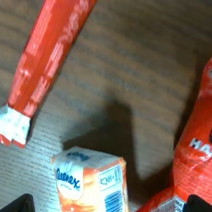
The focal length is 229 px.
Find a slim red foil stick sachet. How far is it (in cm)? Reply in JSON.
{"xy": [46, 64], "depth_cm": 15.5}
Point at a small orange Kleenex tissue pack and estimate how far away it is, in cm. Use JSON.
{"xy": [95, 204], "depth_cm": 13.3}
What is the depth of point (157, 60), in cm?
16.6
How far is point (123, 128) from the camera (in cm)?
17.7
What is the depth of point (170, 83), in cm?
16.9
